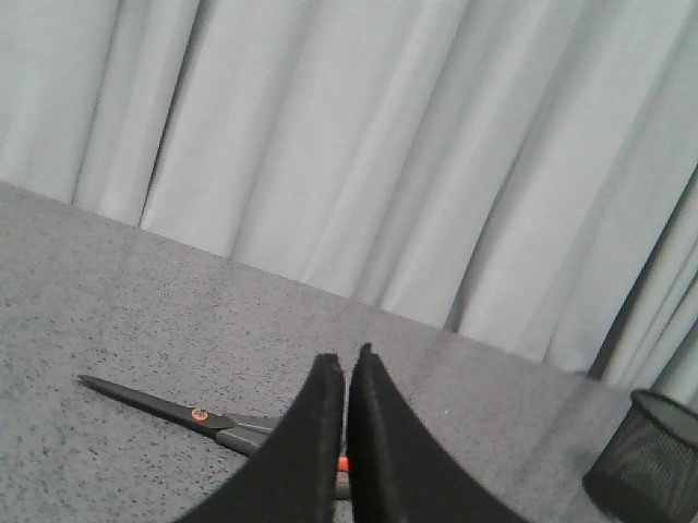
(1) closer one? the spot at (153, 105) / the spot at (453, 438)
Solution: spot at (453, 438)
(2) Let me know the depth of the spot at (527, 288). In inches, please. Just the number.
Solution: 27.6
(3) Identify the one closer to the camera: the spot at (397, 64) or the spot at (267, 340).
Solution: spot at (267, 340)
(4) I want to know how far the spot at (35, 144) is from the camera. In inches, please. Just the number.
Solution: 22.3
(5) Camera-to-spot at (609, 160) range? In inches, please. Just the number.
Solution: 25.8
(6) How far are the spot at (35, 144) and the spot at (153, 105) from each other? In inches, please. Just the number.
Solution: 5.1
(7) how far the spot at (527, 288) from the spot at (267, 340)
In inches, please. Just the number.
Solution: 14.5
